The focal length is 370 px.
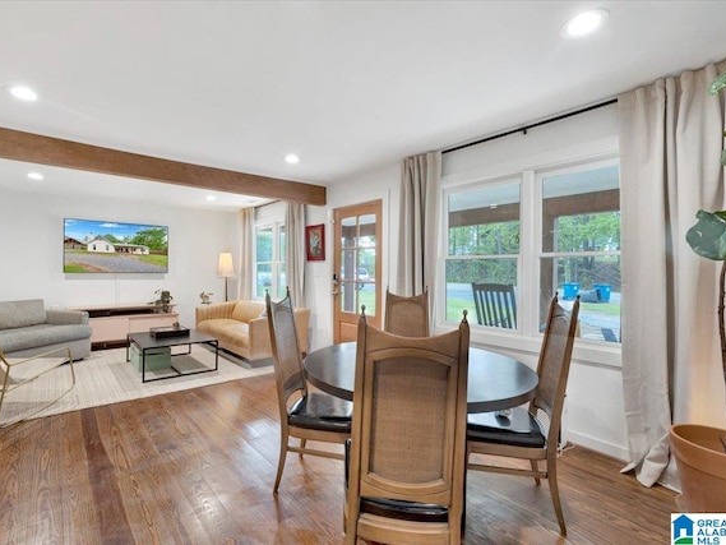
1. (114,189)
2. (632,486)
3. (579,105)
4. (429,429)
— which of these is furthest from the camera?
(114,189)

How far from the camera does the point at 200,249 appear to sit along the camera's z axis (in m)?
6.61

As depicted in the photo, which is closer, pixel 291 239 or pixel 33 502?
pixel 33 502

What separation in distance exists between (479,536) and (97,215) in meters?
6.43

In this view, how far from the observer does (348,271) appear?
454 centimetres

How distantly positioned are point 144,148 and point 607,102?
3.72 meters

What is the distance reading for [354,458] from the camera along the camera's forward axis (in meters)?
1.23

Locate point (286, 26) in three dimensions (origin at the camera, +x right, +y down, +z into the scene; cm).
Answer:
(-36, -114, 169)

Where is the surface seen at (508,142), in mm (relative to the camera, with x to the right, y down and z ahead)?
(1173, -1058, 3045)

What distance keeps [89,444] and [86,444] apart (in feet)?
0.09

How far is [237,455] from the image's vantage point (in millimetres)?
2345

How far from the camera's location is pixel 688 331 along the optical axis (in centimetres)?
212

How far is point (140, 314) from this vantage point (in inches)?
216

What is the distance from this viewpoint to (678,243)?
2186 mm

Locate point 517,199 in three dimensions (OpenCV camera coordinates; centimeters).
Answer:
(125, -59, 305)

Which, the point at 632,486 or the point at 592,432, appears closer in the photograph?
the point at 632,486

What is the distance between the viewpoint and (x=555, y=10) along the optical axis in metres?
1.64

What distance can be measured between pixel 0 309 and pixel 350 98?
4981 mm

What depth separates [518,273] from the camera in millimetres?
2998

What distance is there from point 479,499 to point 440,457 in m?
1.05

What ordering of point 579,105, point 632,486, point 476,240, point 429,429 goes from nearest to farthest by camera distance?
1. point 429,429
2. point 632,486
3. point 579,105
4. point 476,240

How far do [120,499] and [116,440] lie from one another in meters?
0.77

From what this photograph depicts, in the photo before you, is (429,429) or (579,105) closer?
(429,429)
